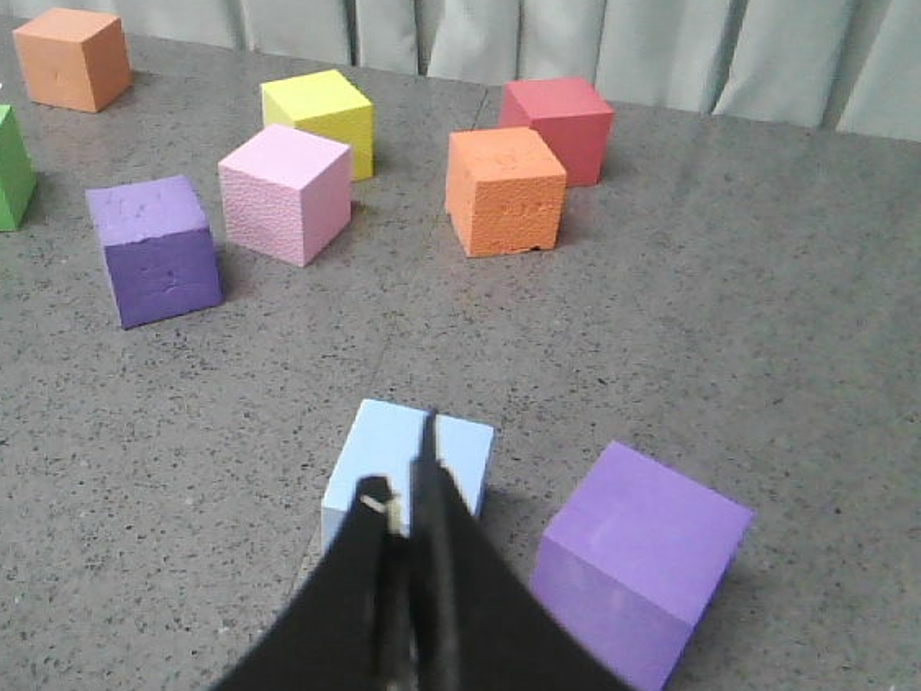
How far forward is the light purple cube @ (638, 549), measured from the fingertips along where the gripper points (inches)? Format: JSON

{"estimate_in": 6.0}

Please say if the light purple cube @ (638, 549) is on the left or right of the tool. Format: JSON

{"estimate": "right"}

